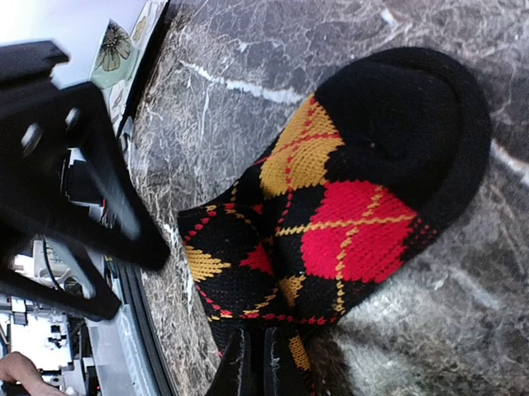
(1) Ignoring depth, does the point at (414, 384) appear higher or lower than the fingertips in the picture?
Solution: Lower
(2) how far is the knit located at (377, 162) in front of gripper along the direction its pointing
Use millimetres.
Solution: About 10 millimetres
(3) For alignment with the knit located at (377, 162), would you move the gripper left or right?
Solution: Right
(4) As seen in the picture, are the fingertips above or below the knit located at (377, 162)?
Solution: Below
